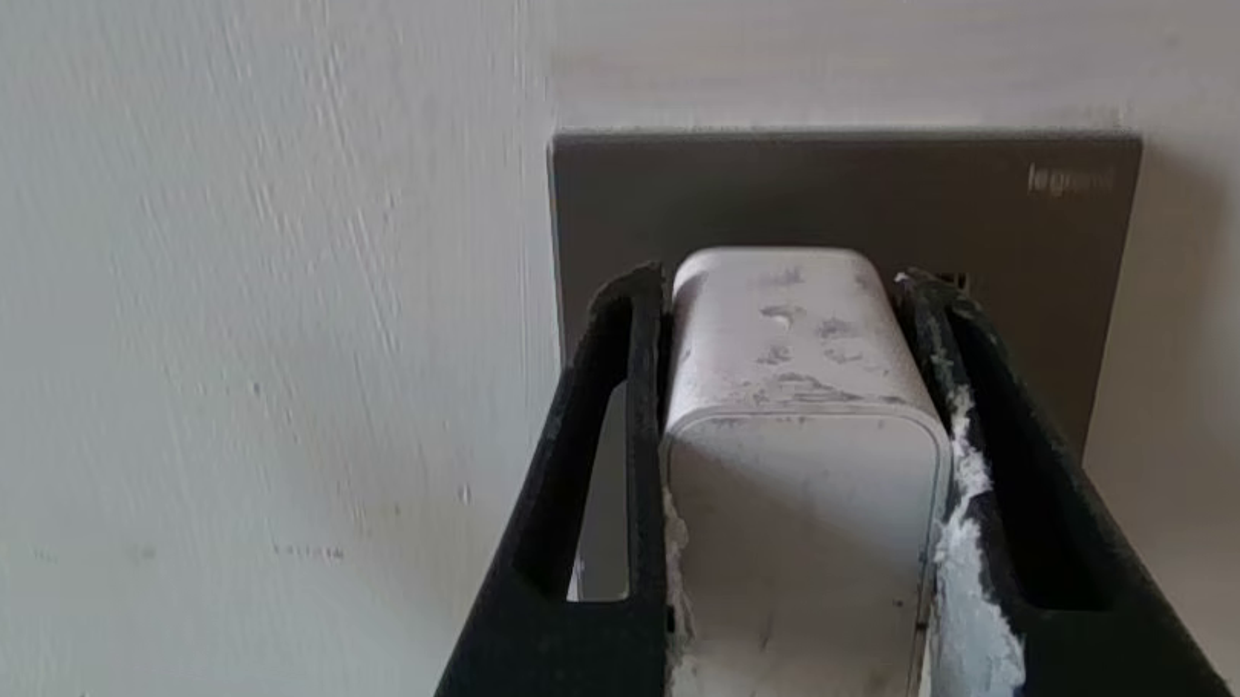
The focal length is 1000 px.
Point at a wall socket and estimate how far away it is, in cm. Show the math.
Location: (1032, 225)
Edge pixels: (551, 188), (1115, 293)
Size in the image = sqrt((1115 - 551)^2 + (293 - 188)^2) = 574 px
Actual size ≈ 8.7 cm
Depth = focal length * actual size / size in the image = 1000 * 8.7 / 574 = 15.2 cm
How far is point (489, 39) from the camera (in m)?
0.142
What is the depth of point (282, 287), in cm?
15.7
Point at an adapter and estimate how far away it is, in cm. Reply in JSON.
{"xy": [806, 426], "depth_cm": 9.0}
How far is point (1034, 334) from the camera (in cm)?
15.5
